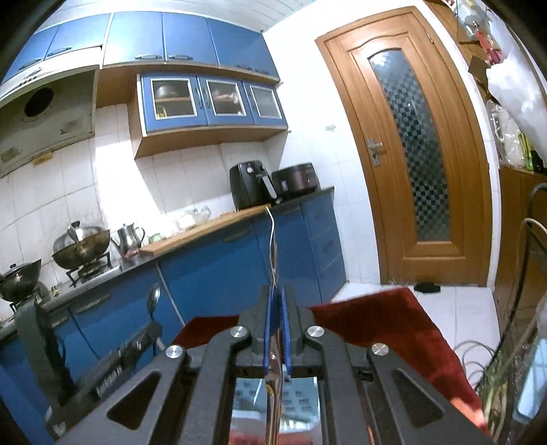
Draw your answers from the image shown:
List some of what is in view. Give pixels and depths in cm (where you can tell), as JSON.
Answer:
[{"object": "panelled wooden door", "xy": [410, 154], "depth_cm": 100.7}, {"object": "wood-edged counter", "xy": [205, 229], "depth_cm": 77.2}, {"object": "dark cooker", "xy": [297, 180], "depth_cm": 134.2}, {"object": "black air fryer", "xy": [248, 187], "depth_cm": 119.3}, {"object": "thin metal utensil", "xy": [272, 240]}]

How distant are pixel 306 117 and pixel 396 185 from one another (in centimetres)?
81.4

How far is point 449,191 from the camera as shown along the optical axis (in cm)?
90.9

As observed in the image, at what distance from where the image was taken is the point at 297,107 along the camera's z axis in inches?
54.19

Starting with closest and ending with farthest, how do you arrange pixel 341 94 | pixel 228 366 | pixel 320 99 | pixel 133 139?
pixel 228 366, pixel 133 139, pixel 341 94, pixel 320 99

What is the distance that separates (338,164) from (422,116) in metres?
0.69

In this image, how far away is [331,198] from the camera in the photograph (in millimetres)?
1483

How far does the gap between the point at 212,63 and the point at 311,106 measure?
0.76m

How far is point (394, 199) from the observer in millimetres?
1181

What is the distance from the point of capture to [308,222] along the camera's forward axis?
1.27 metres

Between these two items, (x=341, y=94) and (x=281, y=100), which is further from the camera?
(x=281, y=100)

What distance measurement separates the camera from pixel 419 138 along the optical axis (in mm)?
931

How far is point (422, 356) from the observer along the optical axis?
0.22 meters

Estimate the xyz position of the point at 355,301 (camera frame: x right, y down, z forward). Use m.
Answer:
(0.180, 0.143, 0.428)

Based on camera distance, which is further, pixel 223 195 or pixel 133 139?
pixel 223 195

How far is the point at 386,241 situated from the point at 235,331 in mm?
1466

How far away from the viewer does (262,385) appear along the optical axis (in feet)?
0.64

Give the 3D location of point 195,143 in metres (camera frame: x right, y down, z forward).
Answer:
(-0.505, -0.601, 1.184)
